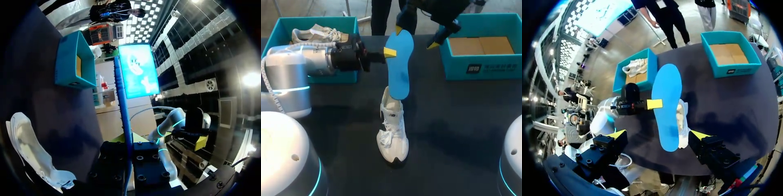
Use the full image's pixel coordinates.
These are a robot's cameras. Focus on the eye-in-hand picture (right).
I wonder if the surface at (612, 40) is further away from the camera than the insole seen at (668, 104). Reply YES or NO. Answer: YES
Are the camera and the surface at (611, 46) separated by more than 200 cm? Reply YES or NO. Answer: YES
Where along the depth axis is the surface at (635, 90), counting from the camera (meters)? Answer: about 0.293 m
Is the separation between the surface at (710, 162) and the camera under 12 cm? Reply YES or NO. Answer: YES
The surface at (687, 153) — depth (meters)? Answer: about 0.444 m
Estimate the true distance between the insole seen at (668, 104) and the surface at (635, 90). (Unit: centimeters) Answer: about 13.6 cm
